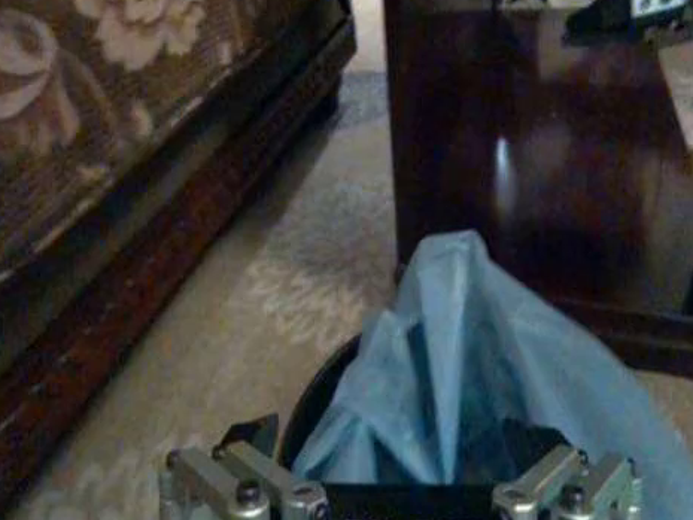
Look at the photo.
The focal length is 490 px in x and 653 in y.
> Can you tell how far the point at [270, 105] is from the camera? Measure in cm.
Close to 103 centimeters.
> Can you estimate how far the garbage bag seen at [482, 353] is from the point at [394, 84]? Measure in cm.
That's roughly 38 centimeters.
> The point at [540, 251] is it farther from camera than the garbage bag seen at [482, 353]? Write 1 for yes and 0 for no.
1
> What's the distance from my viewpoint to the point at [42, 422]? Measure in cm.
That's 57 centimeters.
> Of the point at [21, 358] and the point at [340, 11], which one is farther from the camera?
the point at [340, 11]
